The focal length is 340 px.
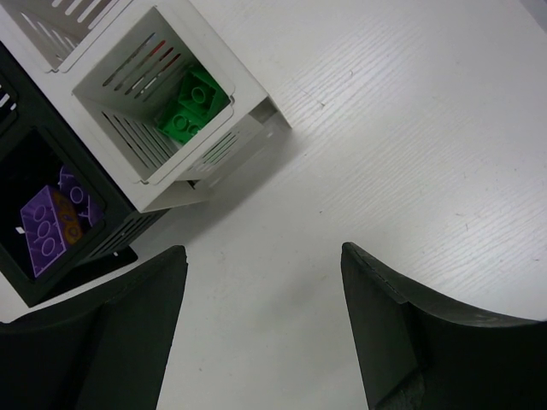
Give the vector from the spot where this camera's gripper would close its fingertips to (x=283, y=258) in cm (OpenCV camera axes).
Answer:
(1.3, 3.0, 18.1)

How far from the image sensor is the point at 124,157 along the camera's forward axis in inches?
8.13

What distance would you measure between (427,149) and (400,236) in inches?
3.23

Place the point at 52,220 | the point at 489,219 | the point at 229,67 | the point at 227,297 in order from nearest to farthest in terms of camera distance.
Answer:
1. the point at 229,67
2. the point at 52,220
3. the point at 489,219
4. the point at 227,297

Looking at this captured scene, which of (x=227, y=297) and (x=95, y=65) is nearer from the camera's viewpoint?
(x=95, y=65)

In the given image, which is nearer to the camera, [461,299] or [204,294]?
[461,299]

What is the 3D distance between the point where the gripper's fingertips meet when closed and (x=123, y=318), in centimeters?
7.1

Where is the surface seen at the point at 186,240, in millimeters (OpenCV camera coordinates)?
(-90, 34, 345)

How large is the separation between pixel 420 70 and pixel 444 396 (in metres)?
0.295

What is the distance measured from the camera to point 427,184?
30.2 centimetres

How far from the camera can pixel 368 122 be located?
30.6 cm

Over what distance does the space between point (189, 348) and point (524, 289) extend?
32.7 cm

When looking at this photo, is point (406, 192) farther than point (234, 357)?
No

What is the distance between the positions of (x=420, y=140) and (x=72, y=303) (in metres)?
0.293

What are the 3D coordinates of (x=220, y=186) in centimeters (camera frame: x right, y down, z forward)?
(-5.4, -2.1, 33.4)

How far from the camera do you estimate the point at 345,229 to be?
31.8 centimetres

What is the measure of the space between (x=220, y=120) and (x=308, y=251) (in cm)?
17.3

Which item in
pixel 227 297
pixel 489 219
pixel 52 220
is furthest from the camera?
pixel 227 297

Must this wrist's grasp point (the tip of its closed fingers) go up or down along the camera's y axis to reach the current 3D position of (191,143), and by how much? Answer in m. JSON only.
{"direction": "up", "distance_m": 0.057}

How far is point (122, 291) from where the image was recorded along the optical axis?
9.2 centimetres

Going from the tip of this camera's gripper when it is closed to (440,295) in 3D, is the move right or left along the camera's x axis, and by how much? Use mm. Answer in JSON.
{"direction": "right", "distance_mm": 49}

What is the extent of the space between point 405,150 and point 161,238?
0.253 metres

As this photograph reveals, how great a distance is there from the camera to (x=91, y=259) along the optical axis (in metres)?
0.249

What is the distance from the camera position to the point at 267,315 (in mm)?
339

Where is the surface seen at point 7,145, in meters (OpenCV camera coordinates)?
(-0.176, -0.041, 0.219)

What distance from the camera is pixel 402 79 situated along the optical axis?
0.298 metres

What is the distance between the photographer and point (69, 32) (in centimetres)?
27.9
